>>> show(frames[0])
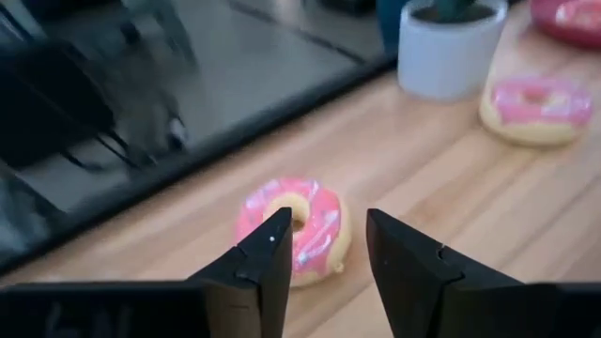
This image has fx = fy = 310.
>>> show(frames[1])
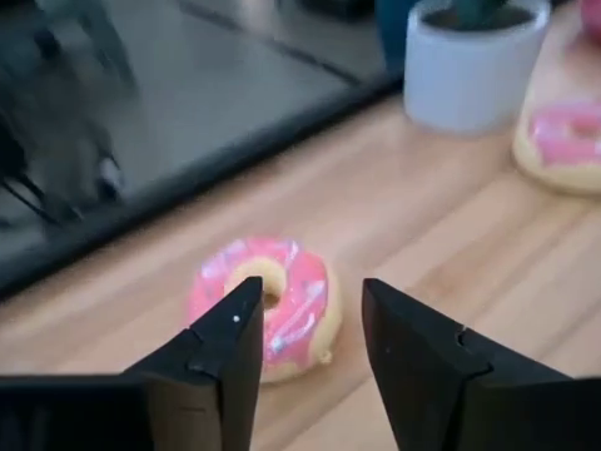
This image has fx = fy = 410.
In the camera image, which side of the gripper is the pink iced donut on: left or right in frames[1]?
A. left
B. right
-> B
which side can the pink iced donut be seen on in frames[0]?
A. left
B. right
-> B
